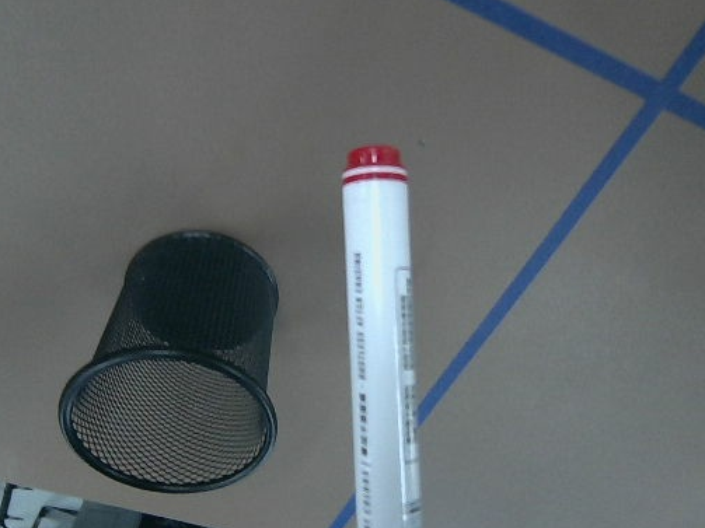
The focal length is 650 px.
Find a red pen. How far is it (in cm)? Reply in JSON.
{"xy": [379, 371], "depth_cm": 13.1}
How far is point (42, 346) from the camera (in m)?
0.377
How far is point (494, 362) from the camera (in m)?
0.397
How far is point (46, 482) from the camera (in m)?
0.450
